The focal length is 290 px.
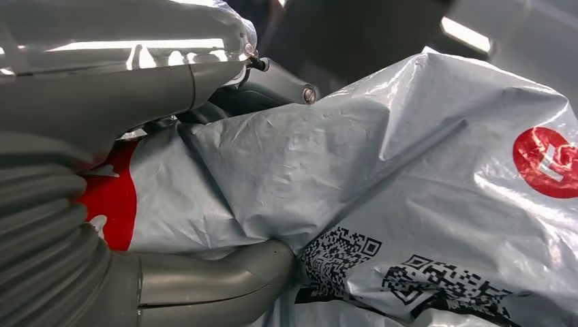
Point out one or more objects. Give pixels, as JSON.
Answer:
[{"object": "qr label", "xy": [400, 276]}]

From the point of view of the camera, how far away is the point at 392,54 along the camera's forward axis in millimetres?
283

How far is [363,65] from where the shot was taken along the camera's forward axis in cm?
28.6

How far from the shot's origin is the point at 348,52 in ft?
0.946

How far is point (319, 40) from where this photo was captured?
0.963ft

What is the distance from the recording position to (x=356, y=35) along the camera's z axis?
0.286 m

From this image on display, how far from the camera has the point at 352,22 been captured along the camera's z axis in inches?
11.26

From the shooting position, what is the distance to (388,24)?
281mm

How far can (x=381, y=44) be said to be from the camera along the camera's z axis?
11.12 inches
